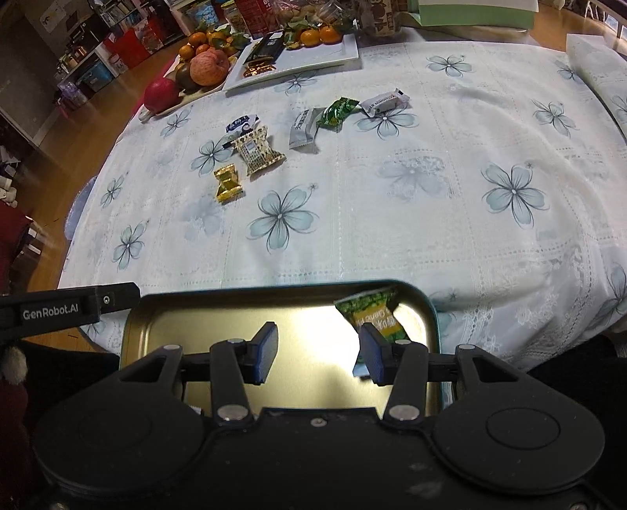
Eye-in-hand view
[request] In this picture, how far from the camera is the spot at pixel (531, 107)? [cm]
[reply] 28.6 centimeters
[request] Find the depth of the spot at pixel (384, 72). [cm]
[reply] 38.1 centimeters
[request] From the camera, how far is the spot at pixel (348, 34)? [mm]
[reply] 432 millimeters
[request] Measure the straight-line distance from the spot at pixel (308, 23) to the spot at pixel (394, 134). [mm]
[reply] 363 millimeters
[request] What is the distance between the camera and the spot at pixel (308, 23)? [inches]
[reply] 17.6 inches
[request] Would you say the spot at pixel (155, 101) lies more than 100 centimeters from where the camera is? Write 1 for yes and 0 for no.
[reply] 0
